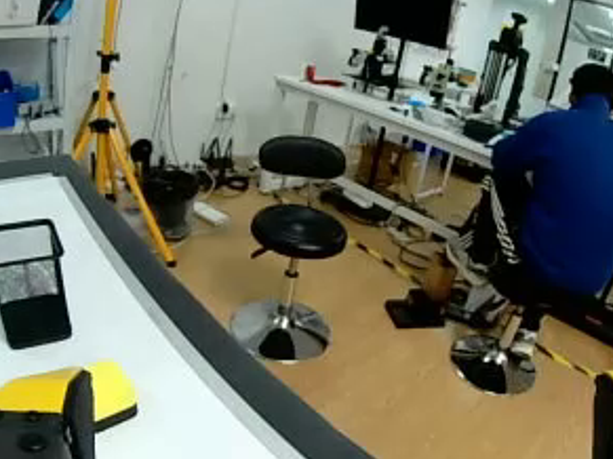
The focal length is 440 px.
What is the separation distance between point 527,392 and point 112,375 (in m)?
1.61

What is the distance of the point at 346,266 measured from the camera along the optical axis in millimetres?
2209

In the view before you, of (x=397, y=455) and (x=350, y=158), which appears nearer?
(x=397, y=455)

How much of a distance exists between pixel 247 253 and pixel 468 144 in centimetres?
115.8

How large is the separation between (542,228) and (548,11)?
4.92 metres

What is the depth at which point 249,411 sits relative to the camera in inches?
14.35

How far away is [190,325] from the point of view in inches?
18.12

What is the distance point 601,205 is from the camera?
1.11 meters

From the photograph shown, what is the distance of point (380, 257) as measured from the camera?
2.35 metres

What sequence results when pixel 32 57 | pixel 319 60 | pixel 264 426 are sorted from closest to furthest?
pixel 264 426
pixel 32 57
pixel 319 60

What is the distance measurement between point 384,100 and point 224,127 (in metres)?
1.28

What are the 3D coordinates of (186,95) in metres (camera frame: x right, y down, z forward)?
(-0.812, -0.872, 2.790)

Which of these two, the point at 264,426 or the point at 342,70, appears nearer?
the point at 264,426

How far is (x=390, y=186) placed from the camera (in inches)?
120.43

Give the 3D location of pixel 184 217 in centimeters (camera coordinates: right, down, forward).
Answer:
(-58.7, -4.9, 208.2)

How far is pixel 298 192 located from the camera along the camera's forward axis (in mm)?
3013

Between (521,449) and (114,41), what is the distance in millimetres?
2821

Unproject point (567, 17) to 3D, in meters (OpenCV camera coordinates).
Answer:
(3.280, -2.630, 4.433)

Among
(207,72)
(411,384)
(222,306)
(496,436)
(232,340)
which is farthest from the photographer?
(207,72)

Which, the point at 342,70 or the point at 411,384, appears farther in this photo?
the point at 342,70

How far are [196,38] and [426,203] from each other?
2.05 m

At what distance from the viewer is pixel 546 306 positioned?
1363 millimetres

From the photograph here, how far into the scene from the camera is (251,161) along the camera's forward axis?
3316 mm
